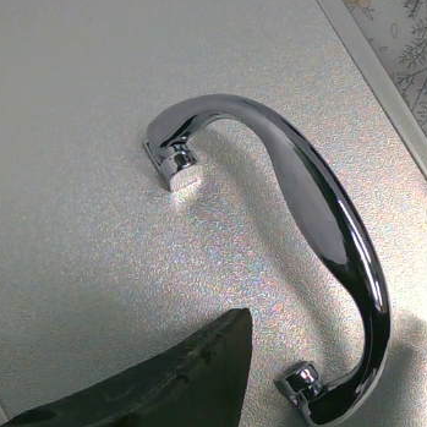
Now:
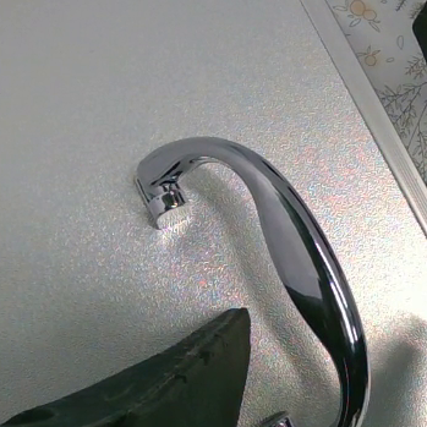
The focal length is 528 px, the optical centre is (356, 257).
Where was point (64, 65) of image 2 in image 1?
[53, 48]
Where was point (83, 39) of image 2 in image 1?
[72, 22]
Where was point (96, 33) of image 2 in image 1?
[85, 16]
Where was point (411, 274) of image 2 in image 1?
[402, 259]
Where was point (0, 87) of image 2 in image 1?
out of view
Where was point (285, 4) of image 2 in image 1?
out of view
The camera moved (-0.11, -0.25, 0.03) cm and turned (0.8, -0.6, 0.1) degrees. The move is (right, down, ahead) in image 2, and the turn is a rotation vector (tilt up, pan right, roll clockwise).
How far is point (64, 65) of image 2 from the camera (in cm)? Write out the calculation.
Same point in image 1: (53, 48)
Lens distortion: too large to triangulate
Depth by eye ≈ 16.4 cm
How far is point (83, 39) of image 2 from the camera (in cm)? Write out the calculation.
Same point in image 1: (72, 22)
Lens distortion: small
Without the rotation = (72, 22) rotated by (-0.8, 0.6, -0.1) degrees = (80, 33)
Disparity in y = 33 - 39 = -6 px, too small to triangulate
Depth by eye ≈ 16.8 cm
